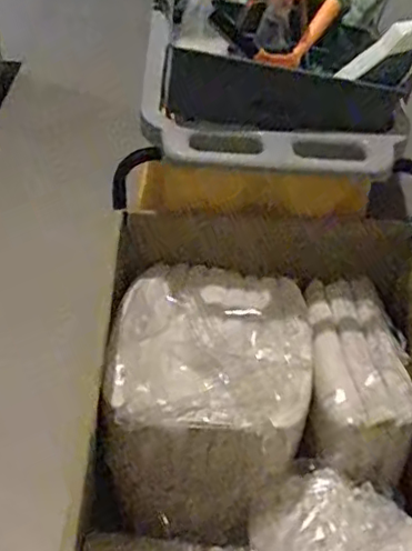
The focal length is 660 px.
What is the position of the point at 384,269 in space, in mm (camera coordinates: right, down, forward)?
(340, -12, 1270)

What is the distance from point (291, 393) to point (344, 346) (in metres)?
0.152

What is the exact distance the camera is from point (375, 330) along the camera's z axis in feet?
3.948

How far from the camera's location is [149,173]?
1.158m

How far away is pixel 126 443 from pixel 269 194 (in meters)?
0.536

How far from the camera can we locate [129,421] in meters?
0.952

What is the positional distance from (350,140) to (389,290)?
332 mm

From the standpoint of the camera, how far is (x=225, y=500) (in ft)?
3.840

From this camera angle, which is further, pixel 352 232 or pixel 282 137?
pixel 352 232

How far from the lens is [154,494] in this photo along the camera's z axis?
1228 mm

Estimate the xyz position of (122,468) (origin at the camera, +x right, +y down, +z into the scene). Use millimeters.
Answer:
(-158, 364, 1246)

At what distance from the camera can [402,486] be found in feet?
4.035

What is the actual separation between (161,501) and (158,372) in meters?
0.284

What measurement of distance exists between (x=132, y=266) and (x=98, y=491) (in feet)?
1.431

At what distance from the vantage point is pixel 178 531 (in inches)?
46.99

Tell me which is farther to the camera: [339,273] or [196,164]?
[339,273]

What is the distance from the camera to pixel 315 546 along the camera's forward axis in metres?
1.075

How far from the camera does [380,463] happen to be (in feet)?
3.916

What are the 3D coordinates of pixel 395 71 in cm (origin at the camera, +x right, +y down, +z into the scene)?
(30.3, -32.6, 105.7)

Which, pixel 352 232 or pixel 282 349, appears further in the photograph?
pixel 352 232

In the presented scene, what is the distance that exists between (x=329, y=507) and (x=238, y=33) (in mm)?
810
